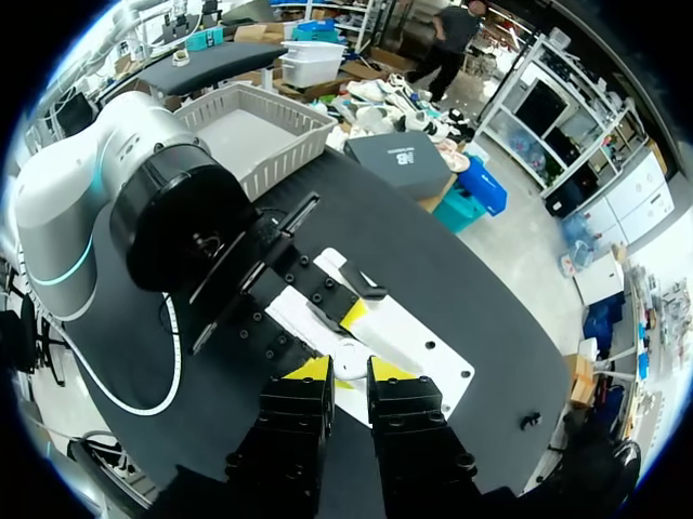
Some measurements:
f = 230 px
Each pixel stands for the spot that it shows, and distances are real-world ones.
<question>Let me check the distance from the spot at pixel (441, 151) to the spot at pixel (400, 220).</question>
<answer>25.3 inches</answer>
<question>The spot at pixel (428, 294) vs the spot at pixel (350, 273): is the first one nearer the camera?</question>
<answer>no</answer>
<question>is the spot at pixel (400, 220) more distant from the lens than the spot at pixel (441, 151)</question>
<answer>no</answer>
<question>Taking depth into account, what's the distance between the spot at pixel (428, 294) and the spot at pixel (326, 214)?</question>
<answer>8.0 inches</answer>
